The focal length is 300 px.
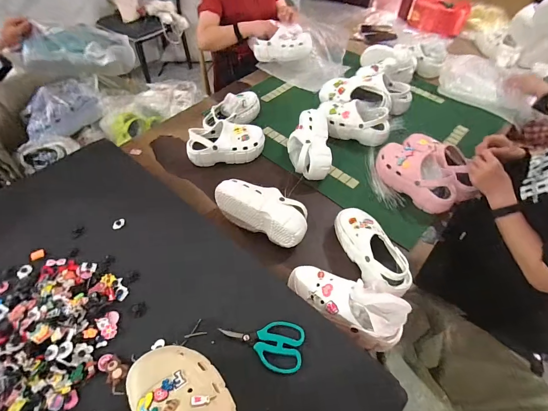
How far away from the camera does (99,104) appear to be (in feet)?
3.50

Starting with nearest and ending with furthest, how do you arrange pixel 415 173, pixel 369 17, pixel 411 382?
pixel 411 382, pixel 415 173, pixel 369 17

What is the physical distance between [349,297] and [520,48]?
1.64 meters

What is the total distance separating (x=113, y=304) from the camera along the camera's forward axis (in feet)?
1.87

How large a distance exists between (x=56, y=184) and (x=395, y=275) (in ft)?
2.70

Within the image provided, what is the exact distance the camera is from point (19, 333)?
51.9cm

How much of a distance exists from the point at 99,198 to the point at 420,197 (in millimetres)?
860

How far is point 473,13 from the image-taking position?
5.990ft

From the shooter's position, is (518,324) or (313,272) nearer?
(313,272)

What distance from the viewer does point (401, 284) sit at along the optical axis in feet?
2.19

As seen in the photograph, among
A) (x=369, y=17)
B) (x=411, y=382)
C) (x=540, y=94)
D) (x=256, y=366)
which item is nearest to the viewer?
(x=256, y=366)

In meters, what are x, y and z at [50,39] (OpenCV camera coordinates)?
(-0.615, -0.456, 0.815)

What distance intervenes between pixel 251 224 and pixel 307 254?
0.17 metres

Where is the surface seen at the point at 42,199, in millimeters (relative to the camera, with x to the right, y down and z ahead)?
(-542, -13, 693)

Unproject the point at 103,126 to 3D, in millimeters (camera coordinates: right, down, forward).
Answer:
(-651, -300, 1130)

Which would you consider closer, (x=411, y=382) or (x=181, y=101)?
(x=411, y=382)

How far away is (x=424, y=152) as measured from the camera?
34.15 inches

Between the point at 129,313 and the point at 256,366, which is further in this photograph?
the point at 129,313

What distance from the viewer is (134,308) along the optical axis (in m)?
0.56

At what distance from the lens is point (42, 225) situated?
2.211 feet

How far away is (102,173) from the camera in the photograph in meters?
0.74

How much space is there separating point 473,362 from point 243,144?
89.3 cm

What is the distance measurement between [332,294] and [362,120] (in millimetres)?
635
